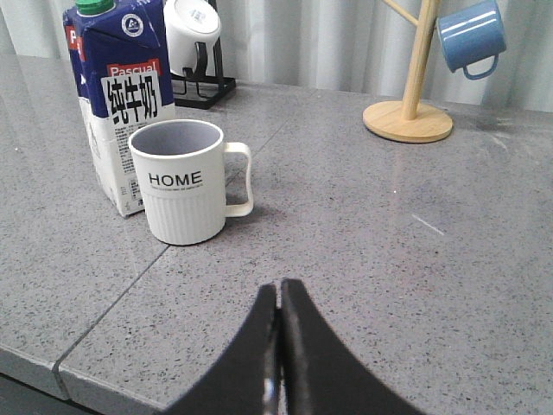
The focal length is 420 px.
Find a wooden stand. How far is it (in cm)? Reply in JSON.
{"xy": [408, 120], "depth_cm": 62.1}
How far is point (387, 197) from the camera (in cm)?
47.0
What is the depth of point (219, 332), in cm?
31.6
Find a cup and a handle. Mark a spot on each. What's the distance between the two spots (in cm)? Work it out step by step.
Cup: at (174, 140), depth ≈ 41.5 cm
Handle: at (235, 211), depth ≈ 42.2 cm
Difference across the image ≈ 9.1 cm
Depth difference = 42.2 - 41.5 = 0.7 cm
Distance = √(difference across the image² + depth difference²) = √(9.1² + 0.7²) = 9.1 cm
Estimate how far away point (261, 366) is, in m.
0.075
